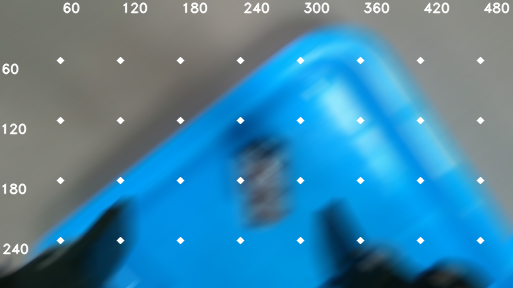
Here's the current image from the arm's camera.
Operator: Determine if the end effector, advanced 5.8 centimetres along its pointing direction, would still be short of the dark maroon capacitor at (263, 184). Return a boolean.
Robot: false
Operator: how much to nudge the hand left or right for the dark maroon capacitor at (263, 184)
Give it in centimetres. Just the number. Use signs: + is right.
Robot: 2.1
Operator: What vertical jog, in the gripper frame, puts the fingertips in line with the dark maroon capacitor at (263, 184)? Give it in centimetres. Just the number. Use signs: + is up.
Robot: 0.6
